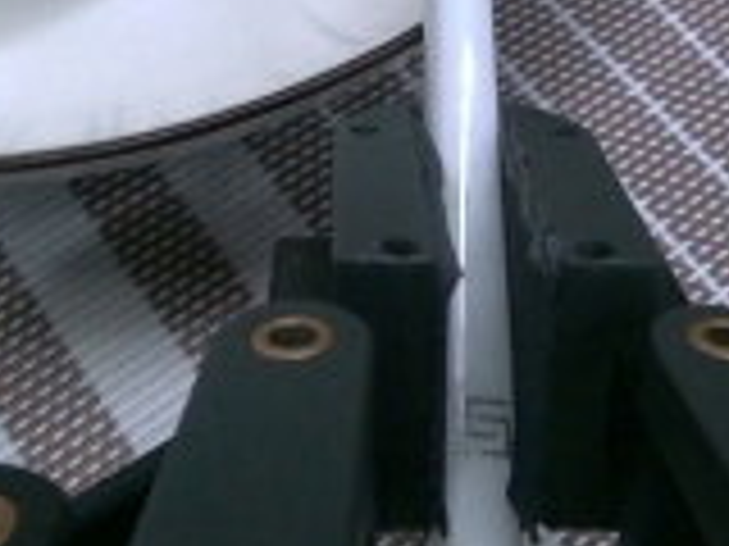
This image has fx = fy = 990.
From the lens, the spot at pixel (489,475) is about 8.8 cm away.
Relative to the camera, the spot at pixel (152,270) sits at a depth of 13.0 cm.
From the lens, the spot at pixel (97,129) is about 12.1 cm away.
